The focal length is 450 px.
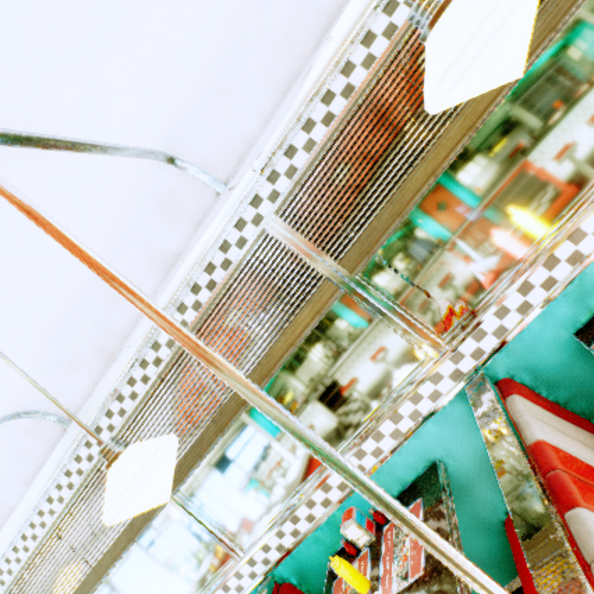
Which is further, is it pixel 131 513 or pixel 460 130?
pixel 460 130

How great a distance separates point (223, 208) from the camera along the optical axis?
244cm

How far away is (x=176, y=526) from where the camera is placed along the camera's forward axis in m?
3.26

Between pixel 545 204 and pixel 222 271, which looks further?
pixel 222 271

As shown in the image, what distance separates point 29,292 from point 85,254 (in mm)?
1245

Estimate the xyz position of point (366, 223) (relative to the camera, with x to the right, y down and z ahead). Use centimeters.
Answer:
(36, -40, 240)

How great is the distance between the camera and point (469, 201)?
92.1 inches

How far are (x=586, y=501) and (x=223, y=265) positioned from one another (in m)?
1.96

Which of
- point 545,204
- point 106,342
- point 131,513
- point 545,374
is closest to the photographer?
point 131,513

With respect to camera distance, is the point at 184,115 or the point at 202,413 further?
the point at 202,413

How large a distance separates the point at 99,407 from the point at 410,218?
7.60 ft

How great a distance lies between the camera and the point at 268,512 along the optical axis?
121 inches

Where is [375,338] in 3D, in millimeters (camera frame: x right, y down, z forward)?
(445, 229, 2618)

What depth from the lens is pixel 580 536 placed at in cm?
144

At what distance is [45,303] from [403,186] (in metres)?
1.95

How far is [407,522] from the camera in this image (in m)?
1.04

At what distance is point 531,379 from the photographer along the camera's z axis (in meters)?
2.47

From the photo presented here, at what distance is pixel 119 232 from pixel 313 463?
1.85m

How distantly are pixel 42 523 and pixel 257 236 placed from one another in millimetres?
2926

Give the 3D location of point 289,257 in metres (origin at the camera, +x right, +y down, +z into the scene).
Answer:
(-0.05, -0.23, 2.54)

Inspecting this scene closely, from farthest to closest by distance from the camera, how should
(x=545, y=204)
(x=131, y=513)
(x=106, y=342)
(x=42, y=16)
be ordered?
1. (x=106, y=342)
2. (x=545, y=204)
3. (x=131, y=513)
4. (x=42, y=16)

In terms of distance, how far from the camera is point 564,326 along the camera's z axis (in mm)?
2371

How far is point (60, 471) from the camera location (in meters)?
3.23
